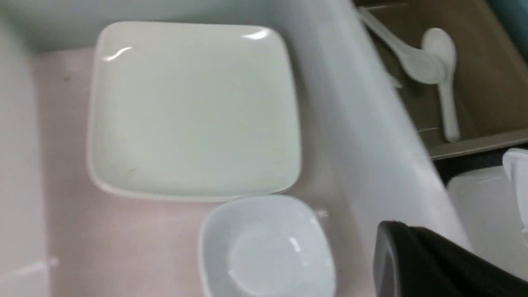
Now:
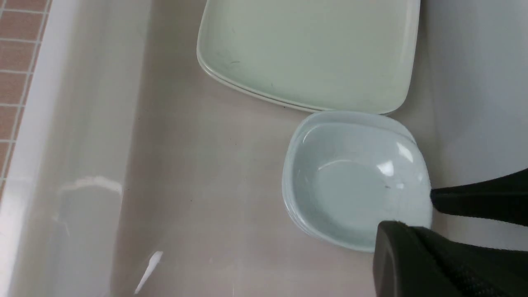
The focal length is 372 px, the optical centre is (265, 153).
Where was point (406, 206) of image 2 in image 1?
[316, 282]
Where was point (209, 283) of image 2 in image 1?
out of view
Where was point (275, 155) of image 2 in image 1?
[190, 252]
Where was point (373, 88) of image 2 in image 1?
[270, 163]
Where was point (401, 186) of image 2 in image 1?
[309, 261]
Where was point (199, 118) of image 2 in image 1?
[108, 233]
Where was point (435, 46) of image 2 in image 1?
[321, 107]
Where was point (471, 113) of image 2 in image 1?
[359, 173]
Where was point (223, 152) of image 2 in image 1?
[137, 263]
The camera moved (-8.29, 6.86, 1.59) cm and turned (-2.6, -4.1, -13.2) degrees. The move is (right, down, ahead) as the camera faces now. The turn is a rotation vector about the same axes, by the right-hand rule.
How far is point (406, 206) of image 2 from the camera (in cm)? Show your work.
Same point in image 1: (316, 282)
Lens distortion: small
Without the rotation = (316, 282) rotated by (2.6, 4.1, 13.2) degrees = (313, 276)
Disparity in x = 313 - 406 = -93 px
Pixels from centre = 313 - 265 = 48 px
Depth = (focal length * move right - pixels from centre * move ahead) / disparity = (372 * (-8.29) - 48 * 1.59) / (-93) = (-3083.88 - 76.32) / (-93) = -3160.2 / (-93) = 34.0 cm
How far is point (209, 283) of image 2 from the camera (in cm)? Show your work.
Same point in image 1: out of view, so can't triangulate
Depth: about 35.1 cm
